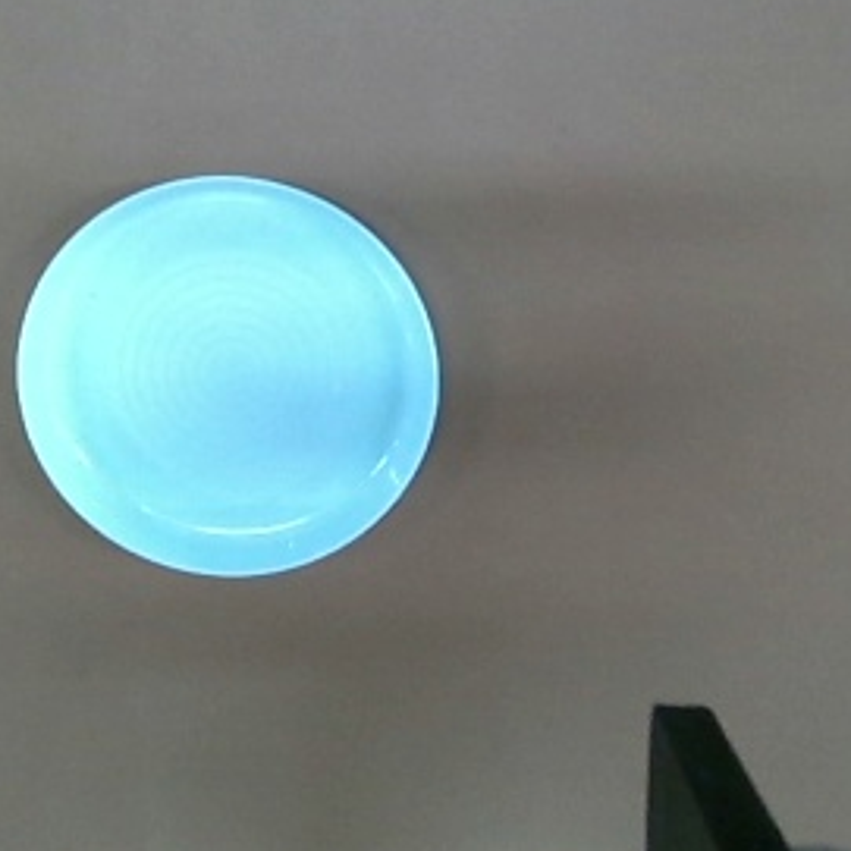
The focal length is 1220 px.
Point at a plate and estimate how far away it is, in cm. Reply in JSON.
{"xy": [227, 359], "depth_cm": 54.6}
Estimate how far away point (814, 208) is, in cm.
53.6
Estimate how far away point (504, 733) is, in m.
0.595
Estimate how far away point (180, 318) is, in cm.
54.2
